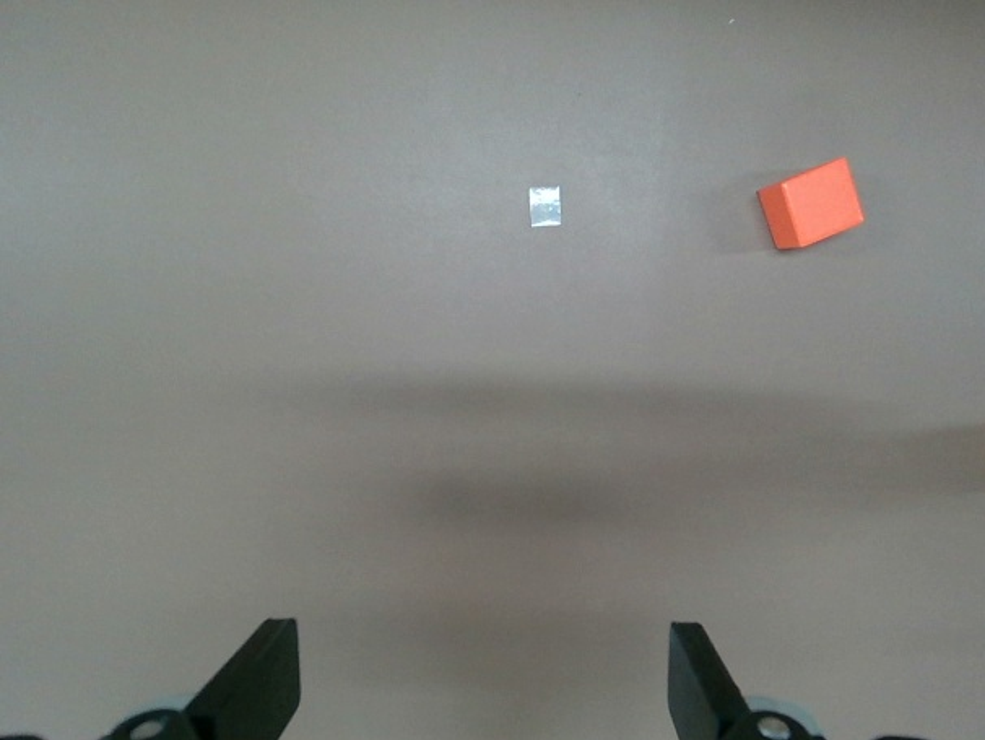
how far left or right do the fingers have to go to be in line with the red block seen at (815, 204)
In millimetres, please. right: 219
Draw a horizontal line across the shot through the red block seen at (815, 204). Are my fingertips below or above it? below
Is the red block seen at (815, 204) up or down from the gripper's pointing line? up
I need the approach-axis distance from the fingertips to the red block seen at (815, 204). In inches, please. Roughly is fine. 12
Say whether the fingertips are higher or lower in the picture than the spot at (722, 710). higher
